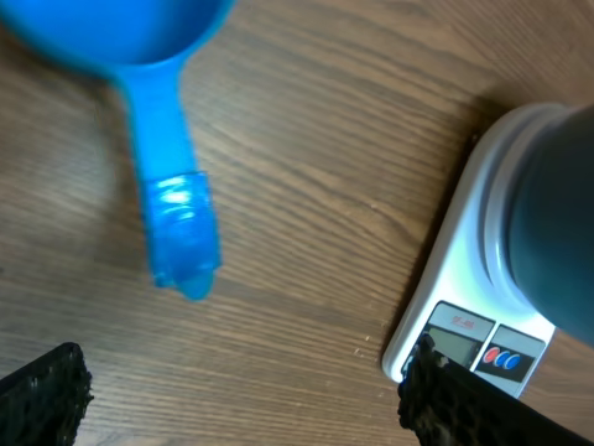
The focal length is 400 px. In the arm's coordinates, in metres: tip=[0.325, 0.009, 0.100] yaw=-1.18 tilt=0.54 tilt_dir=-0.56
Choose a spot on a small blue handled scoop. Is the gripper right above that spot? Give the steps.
Small blue handled scoop: pixel (126, 41)
Where the gripper would land: (177, 290)
Gap right in the picture ≈ -0.009 m
Gap up in the picture ≈ 0.098 m
Picture right, in the arm's axes = (cos(yaw), sin(yaw)) = (cos(-1.18), sin(-1.18)) = (0.381, -0.925)
Picture up, in the arm's axes = (-sin(yaw), cos(yaw)) = (0.925, 0.381)
Move = gap right × picture right + gap up × picture up = -0.009 × (0.381, -0.925) + 0.098 × (0.925, 0.381) = (0.087, 0.046) m
Goal = tip + move = (0.325, 0.009) + (0.087, 0.046) = (0.412, 0.055) m
Length of the move = √(0.087² + 0.046²) = 0.098 m
Lined up (within 0.02 m)? 0.098 ≥ 0.02, so no
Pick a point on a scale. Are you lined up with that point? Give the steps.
Scale: pixel (470, 309)
Where the gripper would land: (177, 290)
Gap right in the picture ≈ 0.207 m
Gap up in the picture ≈ -0.047 m
Picture right, in the arm's axes = (cos(yaw), sin(yaw)) = (cos(-1.18), sin(-1.18)) = (0.381, -0.925)
Picture up, in the arm's axes = (-sin(yaw), cos(yaw)) = (0.925, 0.381)
Move = gap right × picture right + gap up × picture up = 0.207 × (0.381, -0.925) + (-0.047) × (0.925, 0.381) = (0.035, -0.209) m
Goal = tip + move = (0.325, 0.009) + (0.035, -0.209) = (0.360, -0.200) m
Length of the move = √(0.035² + (-0.209)²) = 0.212 m
Lined up (within 0.02 m)? 0.212 ≥ 0.02, so no
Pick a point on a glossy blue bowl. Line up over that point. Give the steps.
Glossy blue bowl: pixel (578, 227)
Where the gripper would land: (177, 290)
Gap right in the picture ≈ 0.187 m
Gap up in the picture ≈ 0.019 m
Picture right, in the arm's axes = (cos(yaw), sin(yaw)) = (cos(-1.18), sin(-1.18)) = (0.381, -0.925)
Picture up, in the arm's axes = (-sin(yaw), cos(yaw)) = (0.925, 0.381)
Move = gap right × picture right + gap up × picture up = 0.187 × (0.381, -0.925) + 0.019 × (0.925, 0.381) = (0.089, -0.166) m
Goal = tip + move = (0.325, 0.009) + (0.089, -0.166) = (0.414, -0.157) m
Length of the move = √(0.089² + (-0.166)²) = 0.188 m
Already lined up (within 0.02 m)? 0.188 ≥ 0.02, so no
